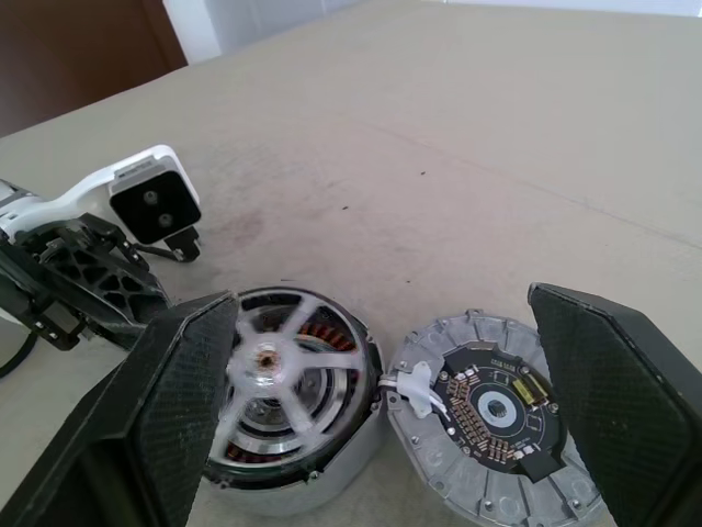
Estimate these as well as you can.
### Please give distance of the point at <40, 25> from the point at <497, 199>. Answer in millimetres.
983 millimetres

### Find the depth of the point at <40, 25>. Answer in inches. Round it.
33 inches

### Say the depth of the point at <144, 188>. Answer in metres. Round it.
0.21 metres

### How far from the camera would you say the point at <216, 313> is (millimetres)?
90 millimetres

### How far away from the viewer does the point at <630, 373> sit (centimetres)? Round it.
7 centimetres

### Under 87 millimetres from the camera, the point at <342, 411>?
No

